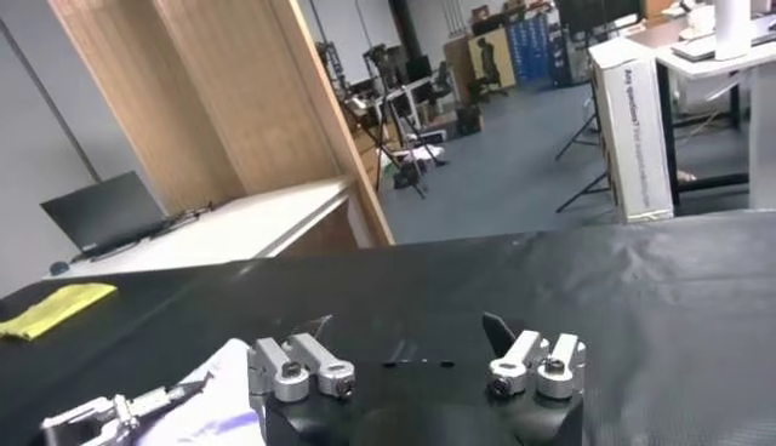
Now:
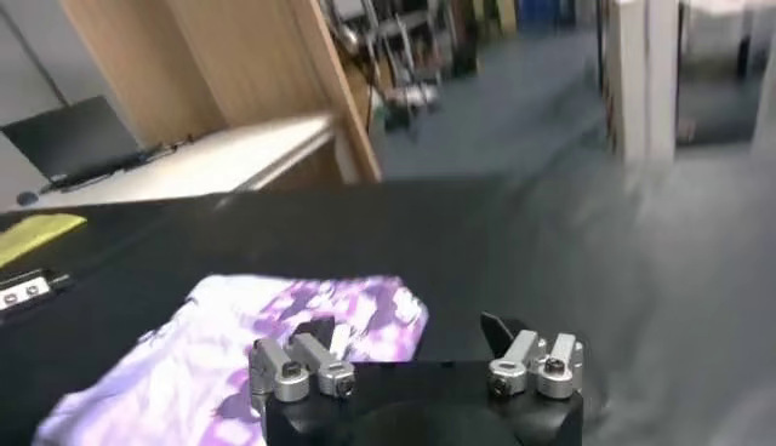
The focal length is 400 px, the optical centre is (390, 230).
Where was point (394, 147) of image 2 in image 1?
[403, 201]
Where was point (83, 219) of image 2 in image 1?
[113, 288]
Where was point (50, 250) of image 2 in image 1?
[82, 319]
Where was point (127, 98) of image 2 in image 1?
[154, 171]
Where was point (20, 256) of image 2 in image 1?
[53, 326]
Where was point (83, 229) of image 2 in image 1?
[113, 298]
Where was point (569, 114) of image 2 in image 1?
[571, 167]
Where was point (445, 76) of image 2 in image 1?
[450, 133]
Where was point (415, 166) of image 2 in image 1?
[425, 223]
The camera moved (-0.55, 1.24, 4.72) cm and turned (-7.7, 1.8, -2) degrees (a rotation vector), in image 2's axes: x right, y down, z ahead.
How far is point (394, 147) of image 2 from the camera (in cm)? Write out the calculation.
In image 1: (403, 201)
Lens distortion: small
Without the rotation = (403, 201) rotated by (7.7, -1.8, 2) degrees = (393, 146)
Shift in x = 393 - 394 = -1 px, too small to triangulate
Estimated depth: about 280.9 cm
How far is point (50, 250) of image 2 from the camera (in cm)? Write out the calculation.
In image 1: (82, 319)
Lens distortion: small
Without the rotation = (82, 319) rotated by (7.7, -1.8, 2) degrees = (66, 254)
Shift in x = 66 - 50 = 16 px
Pixels from centre = 66 - 390 = -324 px
Depth = (focal length * move right - pixels from centre * move ahead) / shift = (400 * (-0.55) - (-324) * 4.72) / 16 = (-220 - (-1529.28)) / 16 = 1309.28 / 16 = 81.8 cm
